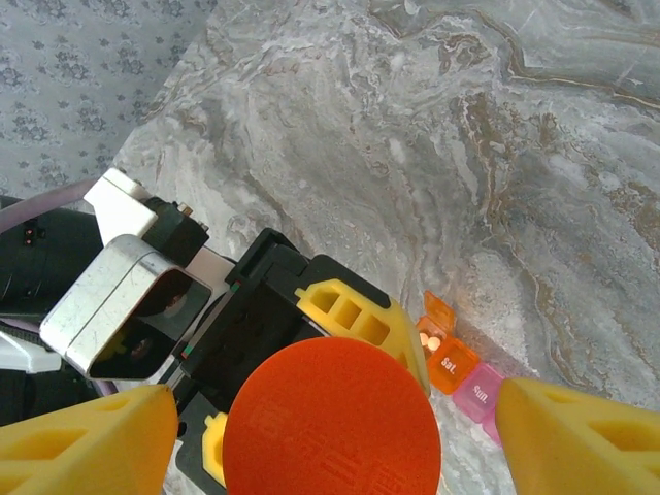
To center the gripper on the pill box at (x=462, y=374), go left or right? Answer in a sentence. The pill box at (x=462, y=374) lies to the gripper's right.
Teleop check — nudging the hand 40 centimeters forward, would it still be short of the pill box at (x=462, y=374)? No
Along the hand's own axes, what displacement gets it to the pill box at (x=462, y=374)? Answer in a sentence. The fingertips will meet the pill box at (x=462, y=374) after a gripper-frame move of 10.1 centimeters right, 15.0 centimeters down and 17.0 centimeters forward.
